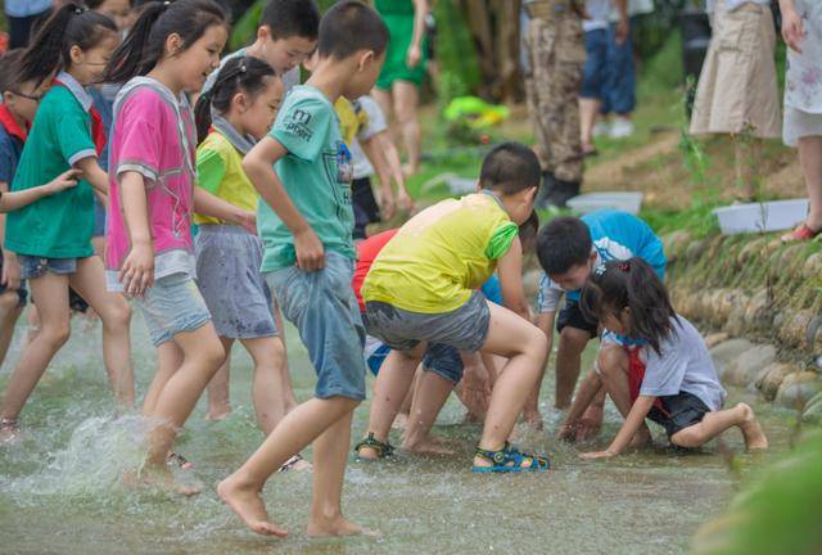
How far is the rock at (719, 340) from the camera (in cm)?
1334.4
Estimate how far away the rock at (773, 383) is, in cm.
1178.1
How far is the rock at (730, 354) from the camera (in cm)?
1296.9
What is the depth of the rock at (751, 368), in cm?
1245.3
